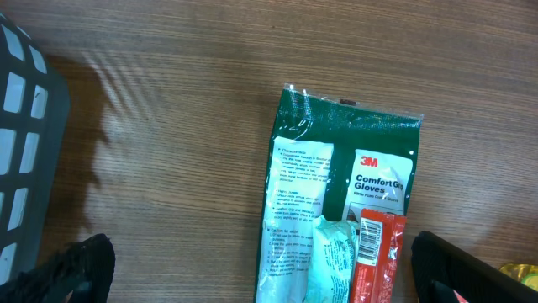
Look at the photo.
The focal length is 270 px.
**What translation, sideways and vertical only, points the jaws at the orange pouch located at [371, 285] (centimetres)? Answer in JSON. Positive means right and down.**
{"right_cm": 7.4, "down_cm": 10.2}

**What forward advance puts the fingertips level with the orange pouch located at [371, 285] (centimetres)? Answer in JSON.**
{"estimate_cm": 6.4}

